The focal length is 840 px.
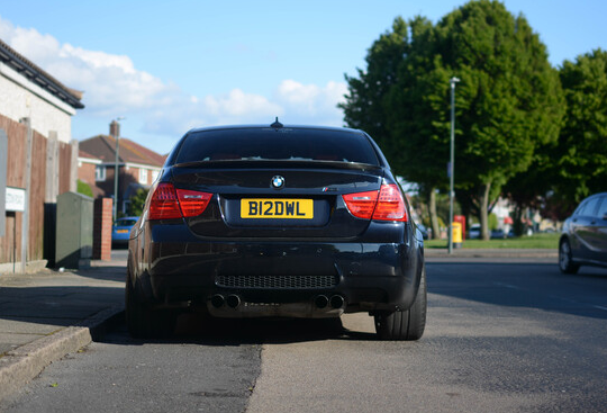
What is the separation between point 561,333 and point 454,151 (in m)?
37.4

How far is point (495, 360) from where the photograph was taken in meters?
6.01

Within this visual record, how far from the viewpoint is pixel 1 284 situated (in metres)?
10.5

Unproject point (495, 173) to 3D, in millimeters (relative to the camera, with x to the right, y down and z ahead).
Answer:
(10036, -1706, 44254)

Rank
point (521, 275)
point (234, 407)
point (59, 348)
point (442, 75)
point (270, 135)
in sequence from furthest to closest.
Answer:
point (442, 75) > point (521, 275) > point (270, 135) > point (59, 348) > point (234, 407)

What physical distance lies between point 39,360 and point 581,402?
3.22 meters

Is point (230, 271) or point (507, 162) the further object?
point (507, 162)

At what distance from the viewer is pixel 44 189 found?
14513mm

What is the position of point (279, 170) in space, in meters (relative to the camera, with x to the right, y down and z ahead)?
(-0.17, -0.25, 5.80)

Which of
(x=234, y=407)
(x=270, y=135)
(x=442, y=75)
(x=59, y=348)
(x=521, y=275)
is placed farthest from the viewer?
(x=442, y=75)

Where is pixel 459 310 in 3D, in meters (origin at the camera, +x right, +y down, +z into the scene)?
(1.77, 1.18, 9.60)

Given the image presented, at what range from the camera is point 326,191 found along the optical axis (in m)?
5.78

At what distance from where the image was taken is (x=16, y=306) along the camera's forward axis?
7.70 metres

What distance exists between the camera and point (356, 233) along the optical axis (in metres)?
5.79

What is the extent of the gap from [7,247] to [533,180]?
4299cm

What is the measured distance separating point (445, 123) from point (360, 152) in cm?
3783

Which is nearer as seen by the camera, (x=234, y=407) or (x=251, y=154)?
(x=234, y=407)

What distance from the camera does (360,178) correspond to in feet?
19.3

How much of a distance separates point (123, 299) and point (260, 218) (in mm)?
3826

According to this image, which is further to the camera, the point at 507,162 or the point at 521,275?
the point at 507,162

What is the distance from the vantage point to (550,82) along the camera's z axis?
4549 cm

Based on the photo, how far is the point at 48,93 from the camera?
2477cm

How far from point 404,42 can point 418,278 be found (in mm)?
47150
